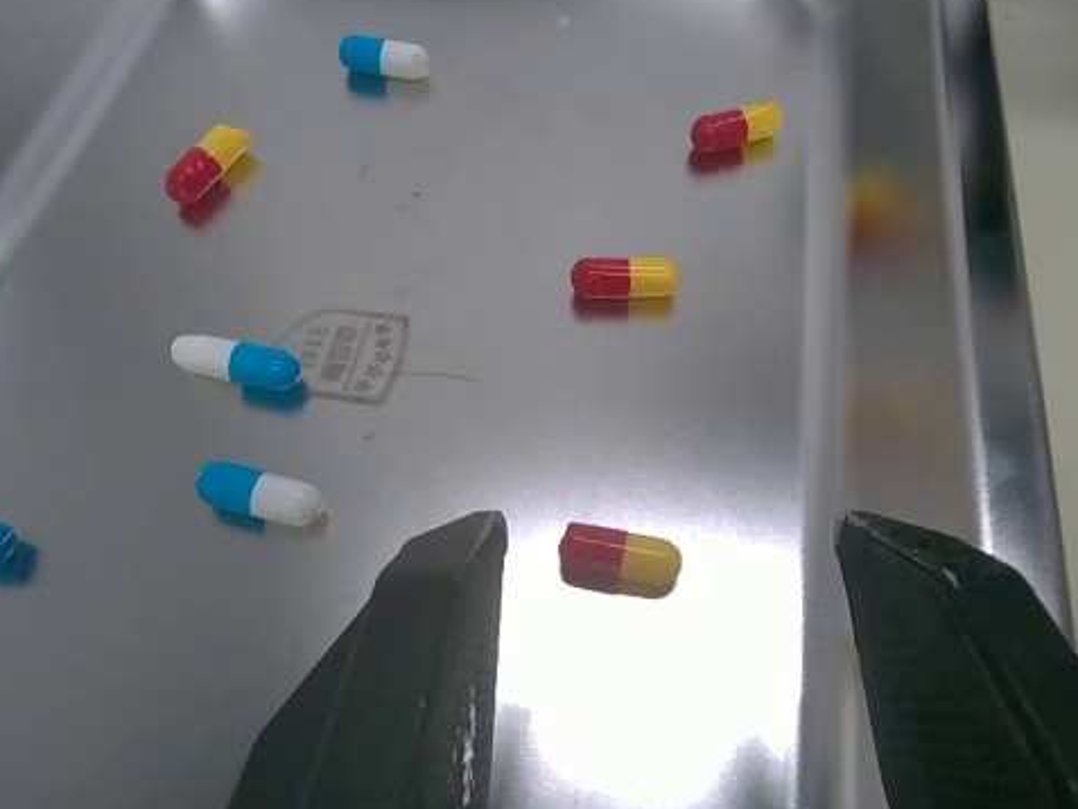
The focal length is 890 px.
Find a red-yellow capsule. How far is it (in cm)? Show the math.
Location: (615, 561)
Opposite edges: (558, 551), (679, 571)
Apparent size = sqrt((679 - 558)^2 + (571 - 551)^2) = 123 px
Actual size ≈ 1.8 cm
Distance from the camera = focal length * actual size / apparent size = 890 * 1.8 / 123 = 13.0 cm
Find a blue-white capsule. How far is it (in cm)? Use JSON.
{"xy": [254, 364], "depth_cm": 15.0}
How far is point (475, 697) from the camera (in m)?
0.074
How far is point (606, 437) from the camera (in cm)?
14.7
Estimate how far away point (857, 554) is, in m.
0.092
